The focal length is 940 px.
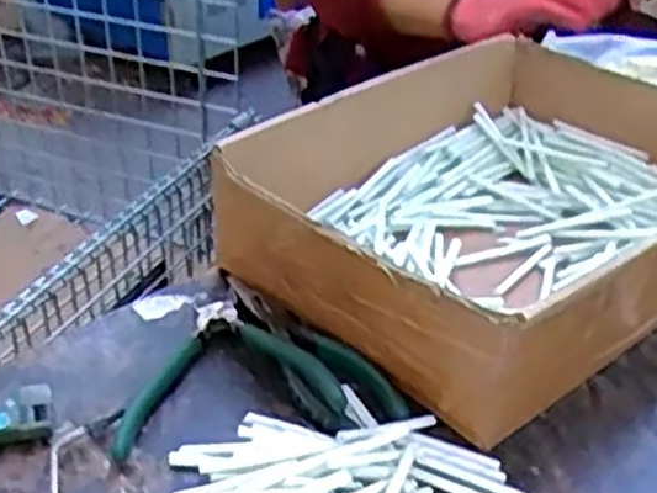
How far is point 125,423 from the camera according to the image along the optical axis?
1.631ft

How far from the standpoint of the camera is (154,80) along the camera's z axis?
52.10 inches

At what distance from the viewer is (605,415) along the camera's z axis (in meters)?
0.537

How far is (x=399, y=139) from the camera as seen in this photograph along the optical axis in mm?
705

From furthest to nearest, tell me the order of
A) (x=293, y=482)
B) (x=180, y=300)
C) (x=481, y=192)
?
1. (x=481, y=192)
2. (x=180, y=300)
3. (x=293, y=482)

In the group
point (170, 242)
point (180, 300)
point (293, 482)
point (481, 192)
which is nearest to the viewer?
point (293, 482)

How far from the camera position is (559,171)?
0.720 m

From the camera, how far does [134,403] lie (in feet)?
1.678

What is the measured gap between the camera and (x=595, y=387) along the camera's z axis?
0.554 metres

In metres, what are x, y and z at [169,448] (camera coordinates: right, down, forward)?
(-0.085, 0.108, 0.493)

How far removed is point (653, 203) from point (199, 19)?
772 millimetres

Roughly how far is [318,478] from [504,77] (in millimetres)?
409

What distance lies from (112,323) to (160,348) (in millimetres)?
45

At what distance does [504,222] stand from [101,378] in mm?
311

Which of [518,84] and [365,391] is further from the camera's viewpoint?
[518,84]

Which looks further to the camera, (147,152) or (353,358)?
(147,152)

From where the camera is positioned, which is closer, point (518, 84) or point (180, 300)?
point (180, 300)

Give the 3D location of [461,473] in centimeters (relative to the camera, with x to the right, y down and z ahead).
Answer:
(6.9, 11.8, 48.2)

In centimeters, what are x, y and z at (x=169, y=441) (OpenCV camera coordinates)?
(-8.5, 10.5, 49.6)

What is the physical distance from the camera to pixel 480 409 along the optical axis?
486 mm

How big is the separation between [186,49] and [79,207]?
0.362m

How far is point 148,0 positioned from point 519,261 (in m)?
0.814

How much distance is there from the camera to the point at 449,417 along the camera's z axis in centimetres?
52.3
